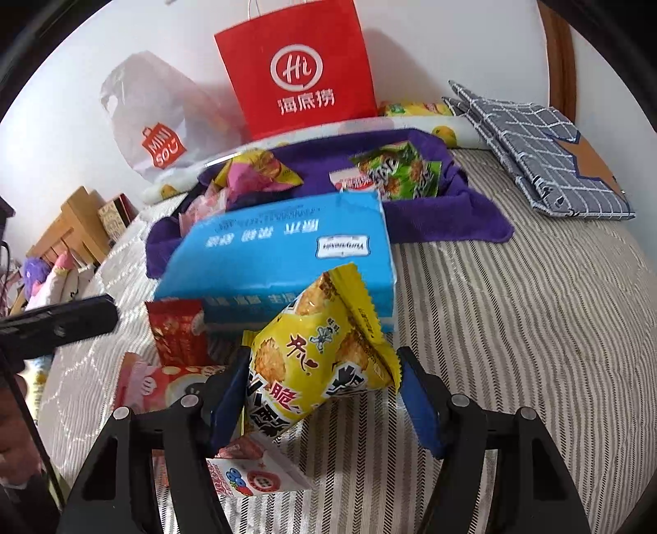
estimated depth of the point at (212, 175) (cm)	35
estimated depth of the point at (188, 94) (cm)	30
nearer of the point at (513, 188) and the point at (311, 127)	point at (513, 188)
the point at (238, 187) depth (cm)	25
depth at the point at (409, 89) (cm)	38
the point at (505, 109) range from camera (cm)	28
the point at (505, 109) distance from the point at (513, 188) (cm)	22
